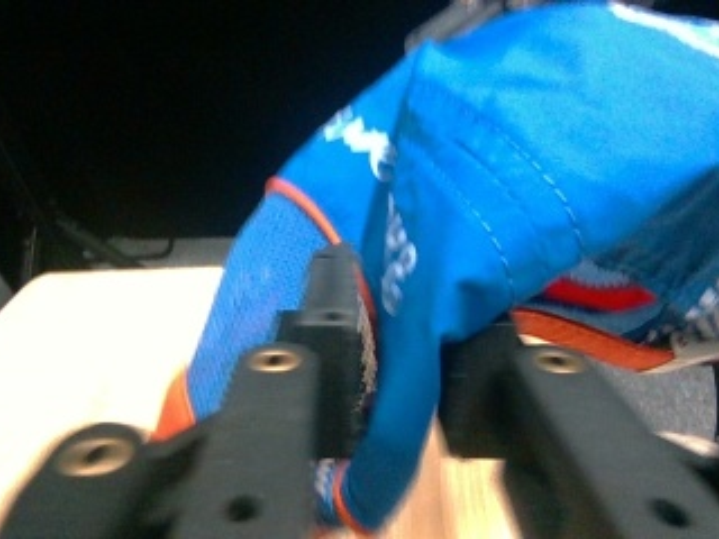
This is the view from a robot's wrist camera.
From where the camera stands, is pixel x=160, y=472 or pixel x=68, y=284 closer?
Pixel x=160, y=472
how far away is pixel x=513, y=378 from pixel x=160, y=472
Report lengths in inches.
2.0 in
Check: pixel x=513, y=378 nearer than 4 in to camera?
Yep
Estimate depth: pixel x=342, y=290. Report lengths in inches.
3.6 in
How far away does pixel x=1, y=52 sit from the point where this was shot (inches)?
46.5 in
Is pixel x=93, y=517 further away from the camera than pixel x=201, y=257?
Nope
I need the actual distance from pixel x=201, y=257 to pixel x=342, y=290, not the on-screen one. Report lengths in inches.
58.0 in
